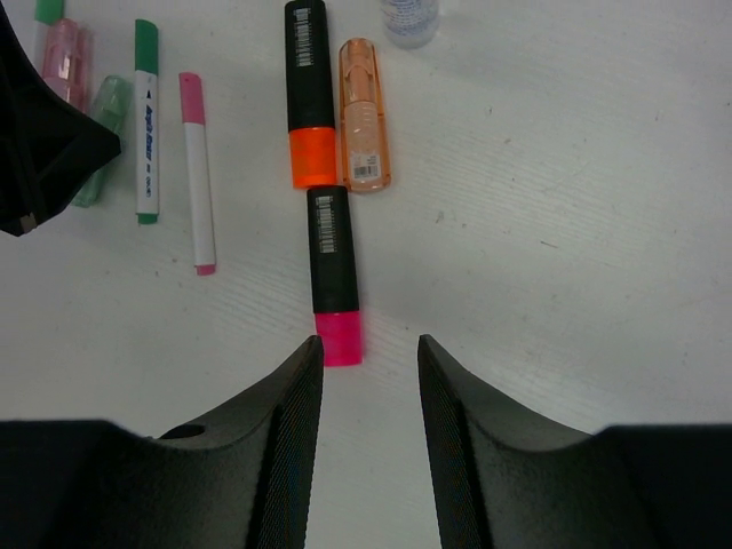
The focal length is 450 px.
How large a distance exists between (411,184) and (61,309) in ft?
0.83

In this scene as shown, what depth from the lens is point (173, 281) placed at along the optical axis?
291 millimetres

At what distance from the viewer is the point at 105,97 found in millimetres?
276

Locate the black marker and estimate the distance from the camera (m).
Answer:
(328,245), 0.259 m

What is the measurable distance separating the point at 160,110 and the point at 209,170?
0.05 meters

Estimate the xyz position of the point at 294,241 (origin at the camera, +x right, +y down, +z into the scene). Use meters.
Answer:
(-0.049, -0.024, 0.276)

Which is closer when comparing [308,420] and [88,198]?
[308,420]

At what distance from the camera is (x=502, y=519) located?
0.192 ft

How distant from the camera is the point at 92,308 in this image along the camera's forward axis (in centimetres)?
30.2

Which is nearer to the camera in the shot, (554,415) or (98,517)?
(98,517)

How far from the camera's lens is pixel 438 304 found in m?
0.27

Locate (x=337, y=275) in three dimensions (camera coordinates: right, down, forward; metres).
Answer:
(-0.021, -0.004, 0.258)

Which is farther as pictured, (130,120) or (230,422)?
(130,120)

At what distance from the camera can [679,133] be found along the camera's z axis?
23.8 cm

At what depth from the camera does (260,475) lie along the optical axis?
0.227 feet

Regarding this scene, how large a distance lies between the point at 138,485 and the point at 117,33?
1.078 feet

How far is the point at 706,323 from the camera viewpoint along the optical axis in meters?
0.24

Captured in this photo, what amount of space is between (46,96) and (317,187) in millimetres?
134
